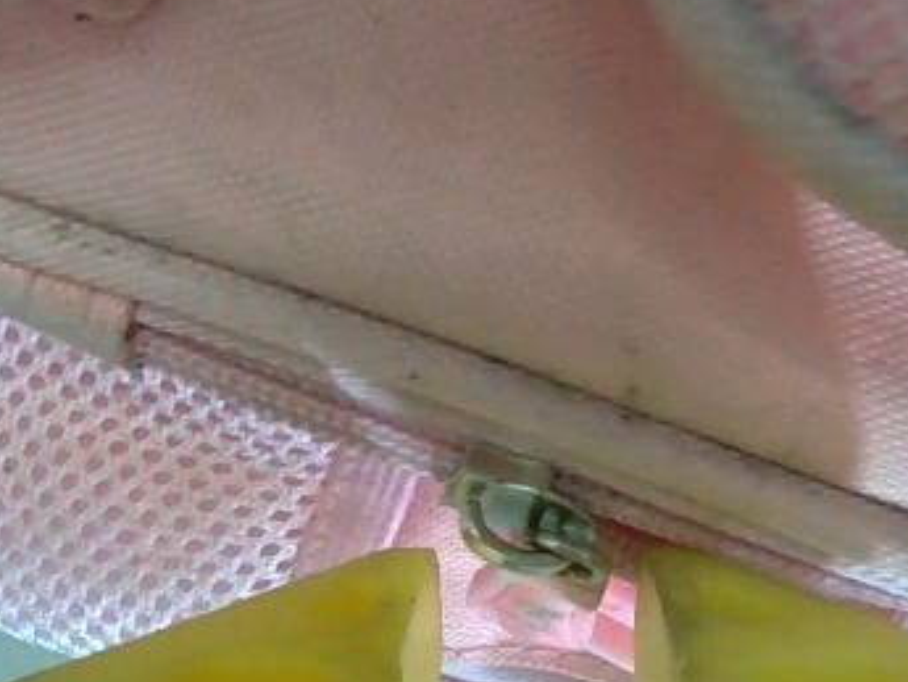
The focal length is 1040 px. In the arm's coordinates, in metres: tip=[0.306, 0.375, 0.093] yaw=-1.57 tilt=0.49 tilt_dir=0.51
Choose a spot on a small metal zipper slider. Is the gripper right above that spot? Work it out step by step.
Small metal zipper slider: pixel (525, 522)
Spot straight below the gripper: (539, 600)
Offset right in the image ≈ 0.001 m
Offset up in the image ≈ 0.010 m
Image right, in the arm's axes = (cos(yaw), sin(yaw)) = (cos(-1.57), sin(-1.57)) = (0.001, -1.000)
Image up, in the arm's axes = (-sin(yaw), cos(yaw)) = (1.000, 0.001)
Move = offset right × image right + offset up × image up = 0.001 × (0.001, -1.000) + 0.010 × (1.000, 0.001) = (0.010, -0.001) m
New position = tip + move = (0.306, 0.375) + (0.010, -0.001) = (0.316, 0.374) m
Distance to move = √(0.010² + (-0.001)²) = 0.010 m
Lined up (within 0.02 m)? 0.010 < 0.02, so yes
